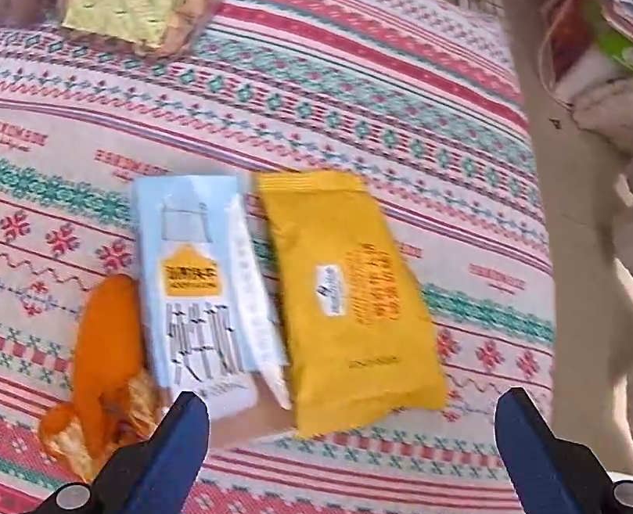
The distance between the lens and pixel [40, 197] is 21.6 cm.
The nearer to the camera, of pixel [127, 83] and pixel [102, 348], is pixel [102, 348].
Measured from the camera, pixel [390, 217] is 26.3 cm away.
Pixel [170, 286] and pixel [219, 58] are 15.8 cm apart.
